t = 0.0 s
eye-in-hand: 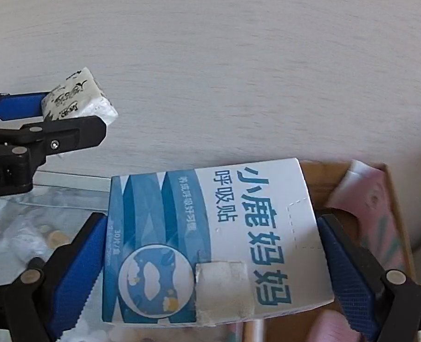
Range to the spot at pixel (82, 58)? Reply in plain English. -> About 26.1 cm from the camera.
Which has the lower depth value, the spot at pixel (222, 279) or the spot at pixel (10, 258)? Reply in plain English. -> the spot at pixel (222, 279)
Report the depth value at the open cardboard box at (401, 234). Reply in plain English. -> It's roughly 25.4 cm from the lens.
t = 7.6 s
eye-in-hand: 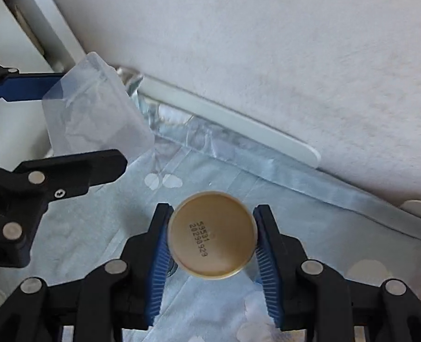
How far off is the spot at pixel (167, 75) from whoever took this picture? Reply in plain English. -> Depth: 30.2 cm.
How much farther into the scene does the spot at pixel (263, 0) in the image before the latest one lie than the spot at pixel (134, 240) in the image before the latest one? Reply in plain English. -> 9.5 cm.
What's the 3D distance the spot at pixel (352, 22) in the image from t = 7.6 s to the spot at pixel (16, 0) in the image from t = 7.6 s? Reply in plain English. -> I'd say 33.9 cm.
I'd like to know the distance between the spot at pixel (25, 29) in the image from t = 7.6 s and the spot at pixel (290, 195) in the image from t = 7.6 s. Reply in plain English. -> About 37.2 cm, straight-line.
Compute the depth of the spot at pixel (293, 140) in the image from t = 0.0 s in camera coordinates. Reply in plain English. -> Somewhere near 32.0 cm.
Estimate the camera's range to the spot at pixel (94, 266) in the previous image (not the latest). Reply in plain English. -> It's 9.7 cm away.
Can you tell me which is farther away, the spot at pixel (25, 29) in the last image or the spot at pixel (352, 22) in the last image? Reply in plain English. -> The spot at pixel (25, 29) in the last image.
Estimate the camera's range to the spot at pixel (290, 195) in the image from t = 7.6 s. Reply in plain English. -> Close to 28.5 cm.
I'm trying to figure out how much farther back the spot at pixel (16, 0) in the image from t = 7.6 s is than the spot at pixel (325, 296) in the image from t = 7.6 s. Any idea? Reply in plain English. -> Just about 15.9 cm.
